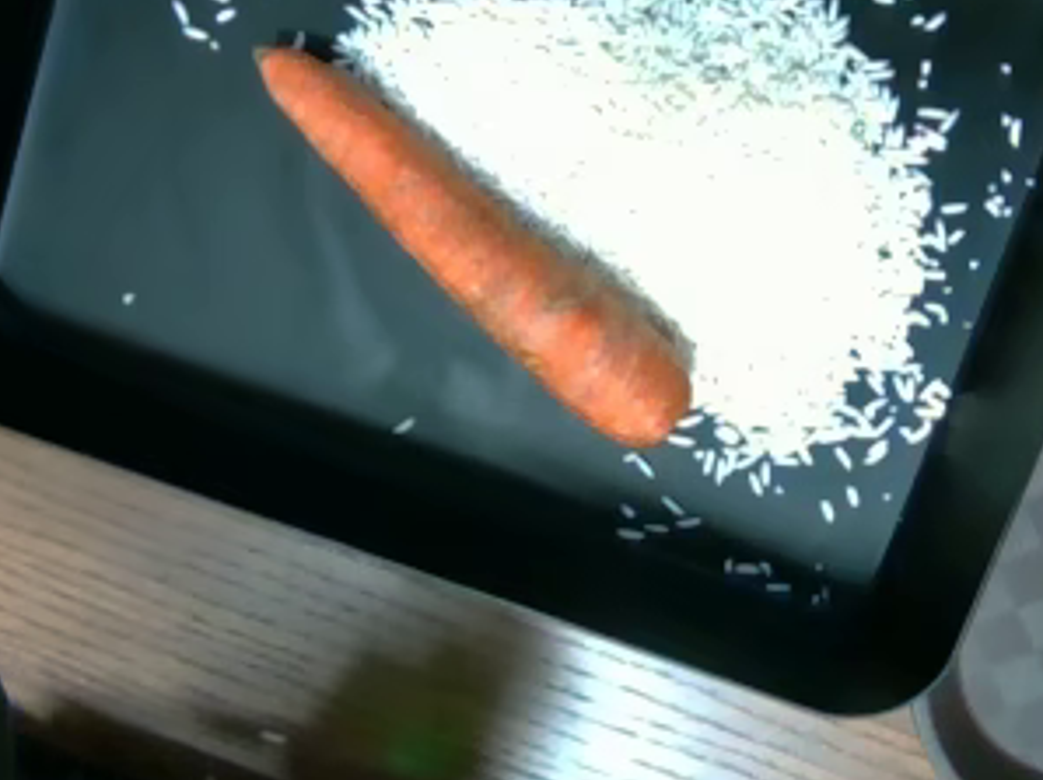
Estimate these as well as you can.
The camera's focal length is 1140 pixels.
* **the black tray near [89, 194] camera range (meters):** 0.299
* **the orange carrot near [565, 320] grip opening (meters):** 0.024
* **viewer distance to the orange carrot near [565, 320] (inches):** 10.6
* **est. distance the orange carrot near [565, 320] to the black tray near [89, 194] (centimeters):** 13.2
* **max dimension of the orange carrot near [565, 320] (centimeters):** 13.4
